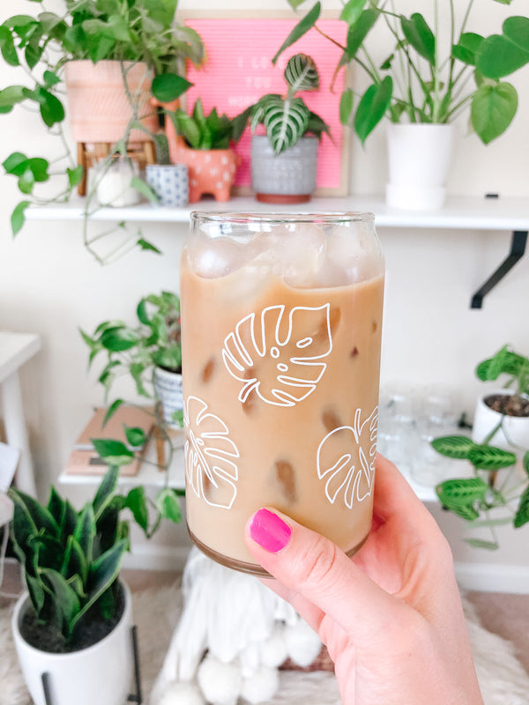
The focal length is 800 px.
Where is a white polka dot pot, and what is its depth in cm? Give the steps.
Pixel: (169, 183)
Opposite edges: (153, 164), (185, 204)
Size in the image = √((185 - 153)² + (204 - 164)²) = 51 px
Actual size ≈ 8.8 cm
Depth = focal length × actual size / size in the image = 800 × 8.8 / 51 = 138.0 cm
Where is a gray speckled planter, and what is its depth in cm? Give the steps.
Pixel: (284, 171)
Opposite edges: (251, 175), (316, 165)
Size in the image = √((316 - 251)² + (175 - 165)²) = 66 px
Actual size ≈ 11.1 cm
Depth = focal length × actual size / size in the image = 800 × 11.1 / 66 = 134.5 cm
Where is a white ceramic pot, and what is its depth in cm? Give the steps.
Pixel: (418, 165)
Opposite edges: (413, 210), (423, 124)
Size in the image = √((423 - 413)² + (210 - 124)²) = 87 px
Actual size ≈ 14.5 cm
Depth = focal length × actual size / size in the image = 800 × 14.5 / 87 = 133.3 cm
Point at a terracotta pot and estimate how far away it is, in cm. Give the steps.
Pixel: (108, 100)
Opposite edges: (66, 88), (157, 115)
Size in the image = √((157 - 66)² + (115 - 88)²) = 95 px
Actual size ≈ 16.2 cm
Depth = focal length × actual size / size in the image = 800 × 16.2 / 95 = 136.4 cm
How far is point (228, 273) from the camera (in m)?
0.81
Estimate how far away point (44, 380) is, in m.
1.73
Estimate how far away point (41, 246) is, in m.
1.61
